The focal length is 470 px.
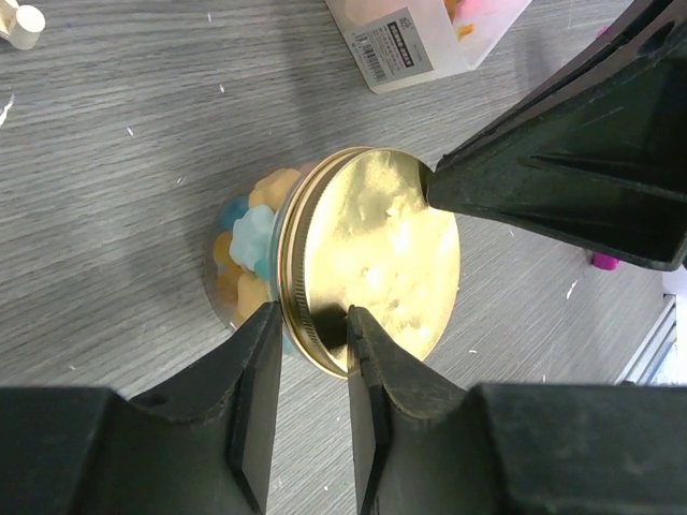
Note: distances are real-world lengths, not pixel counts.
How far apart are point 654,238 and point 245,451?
13.6 cm

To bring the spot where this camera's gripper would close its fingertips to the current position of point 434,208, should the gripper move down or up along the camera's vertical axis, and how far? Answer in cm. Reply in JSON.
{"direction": "up", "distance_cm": 3.7}

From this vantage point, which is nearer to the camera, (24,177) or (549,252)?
(24,177)

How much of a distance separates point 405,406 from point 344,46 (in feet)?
0.67

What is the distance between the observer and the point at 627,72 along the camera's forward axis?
0.12 metres

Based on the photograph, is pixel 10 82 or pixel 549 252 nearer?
pixel 10 82

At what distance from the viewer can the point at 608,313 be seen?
19.95 inches

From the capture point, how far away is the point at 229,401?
2.87 inches

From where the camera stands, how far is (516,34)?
344mm

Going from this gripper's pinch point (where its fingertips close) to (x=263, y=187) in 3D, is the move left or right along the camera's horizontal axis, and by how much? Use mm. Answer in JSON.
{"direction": "left", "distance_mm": 21}

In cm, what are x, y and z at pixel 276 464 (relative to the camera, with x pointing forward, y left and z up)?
(21.6, 3.2, -9.8)

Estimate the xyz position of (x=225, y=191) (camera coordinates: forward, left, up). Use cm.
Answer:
(19.0, 4.9, 2.7)

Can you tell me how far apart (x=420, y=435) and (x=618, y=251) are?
0.13 m

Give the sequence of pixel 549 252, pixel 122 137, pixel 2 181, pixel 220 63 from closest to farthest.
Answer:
pixel 2 181
pixel 122 137
pixel 220 63
pixel 549 252

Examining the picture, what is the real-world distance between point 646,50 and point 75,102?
16.9 centimetres

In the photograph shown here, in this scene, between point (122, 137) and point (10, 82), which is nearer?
point (10, 82)

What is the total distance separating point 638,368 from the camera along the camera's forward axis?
1.942 feet

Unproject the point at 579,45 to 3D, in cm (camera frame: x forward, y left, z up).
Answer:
(41.7, -20.7, 18.7)

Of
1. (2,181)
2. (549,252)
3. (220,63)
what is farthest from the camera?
(549,252)

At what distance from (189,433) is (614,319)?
0.57 meters

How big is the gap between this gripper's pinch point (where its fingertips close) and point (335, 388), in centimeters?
10.4

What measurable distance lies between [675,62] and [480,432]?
0.13 meters

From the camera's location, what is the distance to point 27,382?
0.14 metres

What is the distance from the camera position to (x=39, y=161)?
14.3 centimetres

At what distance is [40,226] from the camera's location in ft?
0.47

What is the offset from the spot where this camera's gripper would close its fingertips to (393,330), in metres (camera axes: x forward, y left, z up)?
(0.012, -0.028, -0.007)

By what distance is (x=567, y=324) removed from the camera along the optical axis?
436mm
